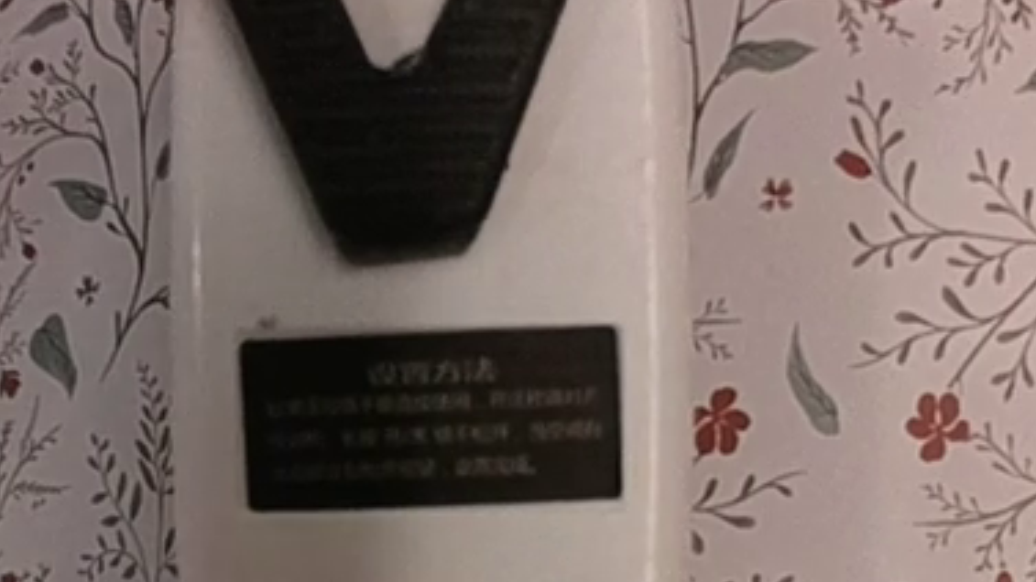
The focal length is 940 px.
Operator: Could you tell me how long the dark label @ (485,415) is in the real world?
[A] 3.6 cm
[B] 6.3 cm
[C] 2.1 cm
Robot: [A] 3.6 cm
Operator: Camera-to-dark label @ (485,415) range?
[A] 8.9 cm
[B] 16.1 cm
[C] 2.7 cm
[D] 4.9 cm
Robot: [A] 8.9 cm
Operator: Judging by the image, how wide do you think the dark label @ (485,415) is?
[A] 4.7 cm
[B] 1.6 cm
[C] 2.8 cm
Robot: [B] 1.6 cm
